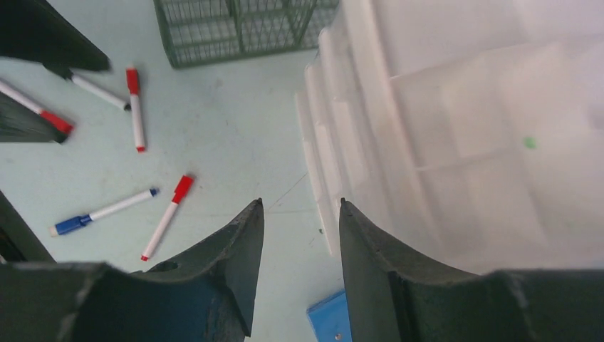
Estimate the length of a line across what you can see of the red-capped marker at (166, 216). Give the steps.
True span ~ 10.5 cm
Edge pixels: (142, 260), (189, 177)
Span in pixels = sqrt((189 - 142)**2 + (260 - 177)**2) = 95 px
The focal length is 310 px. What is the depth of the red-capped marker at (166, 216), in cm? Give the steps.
Depth = focal length * true span / span in pixels = 310 * 10.5 / 95 = 34.3 cm
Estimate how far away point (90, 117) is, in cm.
36.5
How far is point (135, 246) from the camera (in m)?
0.349
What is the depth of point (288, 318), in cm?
36.9
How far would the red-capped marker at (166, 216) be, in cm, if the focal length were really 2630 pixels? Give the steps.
Depth = focal length * true span / span in pixels = 2630 * 10.5 / 95 = 290.7 cm
